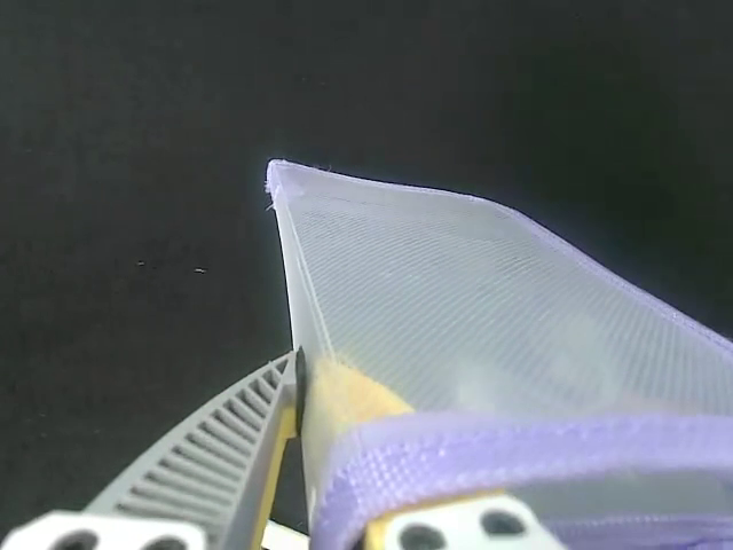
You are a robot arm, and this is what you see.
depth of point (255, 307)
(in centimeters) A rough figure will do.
27
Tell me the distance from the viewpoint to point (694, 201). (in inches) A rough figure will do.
11
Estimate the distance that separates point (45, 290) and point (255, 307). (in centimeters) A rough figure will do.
11
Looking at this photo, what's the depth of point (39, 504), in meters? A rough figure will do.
0.27
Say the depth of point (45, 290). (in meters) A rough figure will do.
0.27
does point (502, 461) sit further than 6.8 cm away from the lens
Yes
